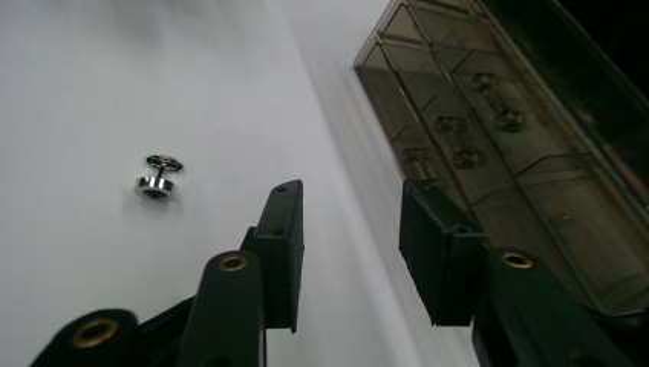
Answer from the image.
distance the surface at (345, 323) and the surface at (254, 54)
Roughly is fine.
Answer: ~193 mm.
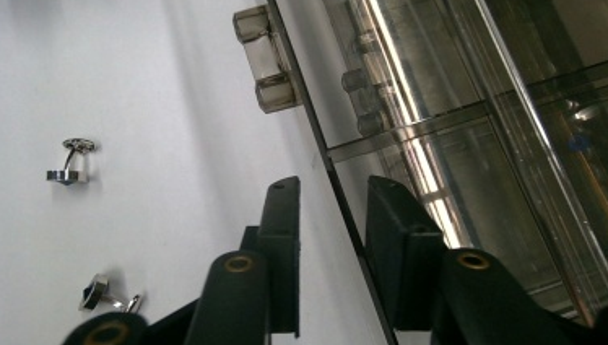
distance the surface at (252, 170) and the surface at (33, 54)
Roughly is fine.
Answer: ~148 mm.
